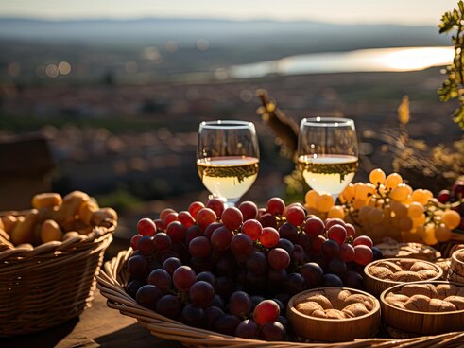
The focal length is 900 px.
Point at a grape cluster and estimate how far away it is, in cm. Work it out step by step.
Pixel: (240, 264)
Edge pixels: (128, 271), (378, 252)
Apparent span = √((378 - 128)² + (271 - 252)²) = 251 px
Real span ≈ 25.6 cm
Distance from the camera = focal length × real span / apparent span = 900 × 25.6 / 251 = 91.8 cm
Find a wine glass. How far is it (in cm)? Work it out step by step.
Pixel: (228, 158)
Edge pixels: (225, 120), (231, 205)
Apparent span = √((231 - 225)² + (205 - 120)²) = 85 px
Real span ≈ 10.9 cm
Distance from the camera = focal length × real span / apparent span = 900 × 10.9 / 85 = 115.4 cm
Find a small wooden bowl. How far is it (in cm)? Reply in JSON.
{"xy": [433, 317], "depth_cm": 82.4}
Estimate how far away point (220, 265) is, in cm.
91.7
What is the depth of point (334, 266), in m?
0.957
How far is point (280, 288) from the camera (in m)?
0.918
